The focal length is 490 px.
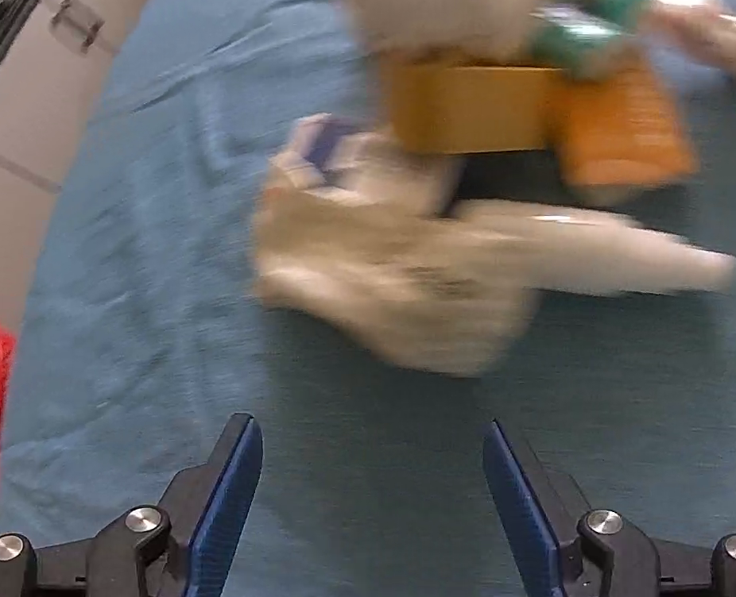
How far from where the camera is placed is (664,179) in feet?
0.493

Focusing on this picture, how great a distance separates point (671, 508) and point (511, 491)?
9.3 cm

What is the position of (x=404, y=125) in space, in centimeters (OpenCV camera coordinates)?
(1.4, -6.4, 17.4)

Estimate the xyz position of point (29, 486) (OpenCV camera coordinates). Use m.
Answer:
(-0.252, 0.140, 0.280)

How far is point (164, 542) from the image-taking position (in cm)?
7.0

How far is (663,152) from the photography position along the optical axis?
14.7 centimetres

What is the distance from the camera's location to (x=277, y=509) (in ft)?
0.643

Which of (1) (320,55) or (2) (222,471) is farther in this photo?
(1) (320,55)

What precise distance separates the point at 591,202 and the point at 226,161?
20.2 centimetres

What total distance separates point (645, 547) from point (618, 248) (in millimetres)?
97

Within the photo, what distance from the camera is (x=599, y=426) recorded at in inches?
6.04

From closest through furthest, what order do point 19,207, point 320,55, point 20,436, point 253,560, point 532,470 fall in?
point 532,470
point 253,560
point 320,55
point 20,436
point 19,207

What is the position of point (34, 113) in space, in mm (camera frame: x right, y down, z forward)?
(-721, -399, 822)

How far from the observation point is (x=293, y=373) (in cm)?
21.2

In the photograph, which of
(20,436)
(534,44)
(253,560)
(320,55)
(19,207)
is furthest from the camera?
(19,207)

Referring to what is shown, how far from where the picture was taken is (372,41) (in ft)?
0.531

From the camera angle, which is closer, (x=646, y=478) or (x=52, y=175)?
(x=646, y=478)

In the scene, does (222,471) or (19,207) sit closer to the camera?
(222,471)

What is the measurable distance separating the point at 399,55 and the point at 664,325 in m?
0.137

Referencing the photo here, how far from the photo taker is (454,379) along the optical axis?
0.181 m

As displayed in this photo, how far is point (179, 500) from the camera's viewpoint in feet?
0.262

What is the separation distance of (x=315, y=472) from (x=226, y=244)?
12.8 cm

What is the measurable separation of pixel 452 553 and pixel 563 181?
152mm
